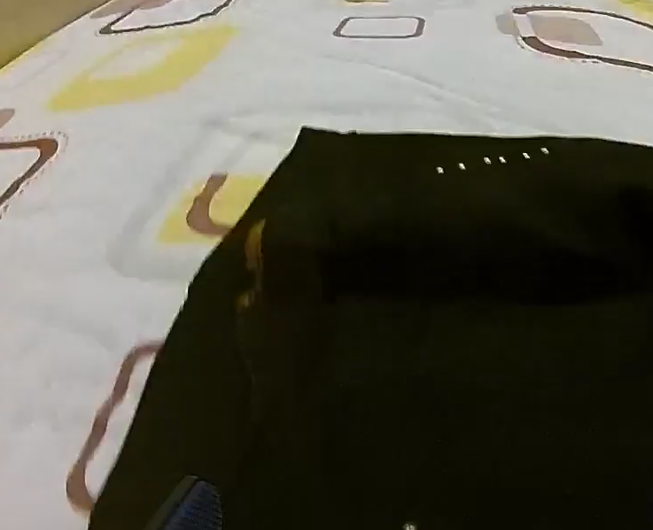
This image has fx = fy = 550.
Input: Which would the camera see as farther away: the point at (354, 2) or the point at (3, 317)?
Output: The point at (354, 2).
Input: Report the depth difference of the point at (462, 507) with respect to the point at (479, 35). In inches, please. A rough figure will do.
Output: About -16 inches.
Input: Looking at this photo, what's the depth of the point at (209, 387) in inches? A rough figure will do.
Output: About 9 inches.
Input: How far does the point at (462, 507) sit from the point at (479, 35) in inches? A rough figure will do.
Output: About 22 inches.
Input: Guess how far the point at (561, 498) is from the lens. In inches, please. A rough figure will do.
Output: About 7 inches.
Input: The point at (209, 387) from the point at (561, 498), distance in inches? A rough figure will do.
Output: About 6 inches.
